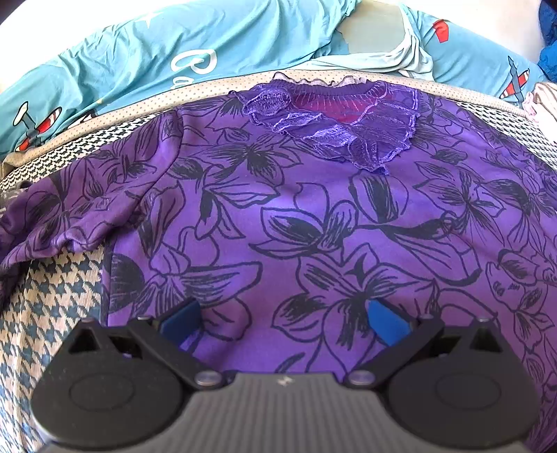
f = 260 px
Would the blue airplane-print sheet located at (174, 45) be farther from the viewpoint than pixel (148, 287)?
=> yes
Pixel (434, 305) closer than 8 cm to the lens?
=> no
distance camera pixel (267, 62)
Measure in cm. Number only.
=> 34.4
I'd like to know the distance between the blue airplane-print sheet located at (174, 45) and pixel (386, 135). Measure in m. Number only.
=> 0.347
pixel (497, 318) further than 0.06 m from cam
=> yes
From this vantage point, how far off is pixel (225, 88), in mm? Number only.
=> 335
